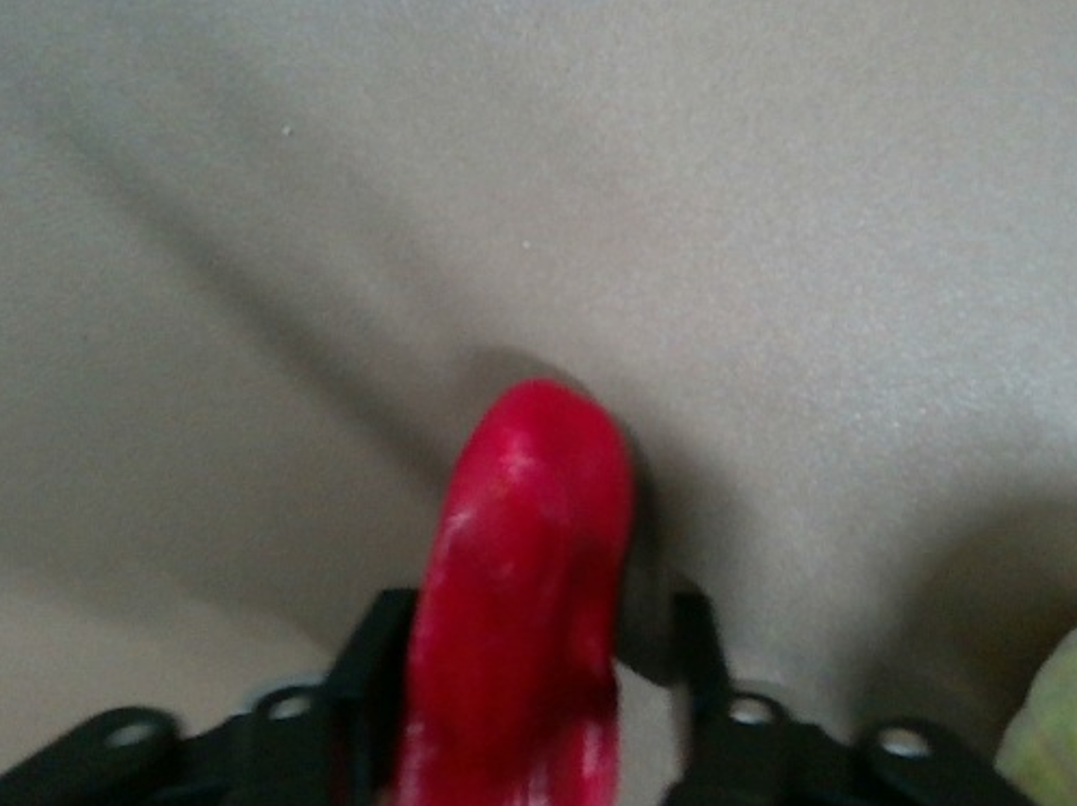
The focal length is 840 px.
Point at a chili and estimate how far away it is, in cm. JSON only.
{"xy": [525, 583], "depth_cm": 11.4}
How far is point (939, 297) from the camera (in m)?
0.135
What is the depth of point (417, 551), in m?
0.145
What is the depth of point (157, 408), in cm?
14.1
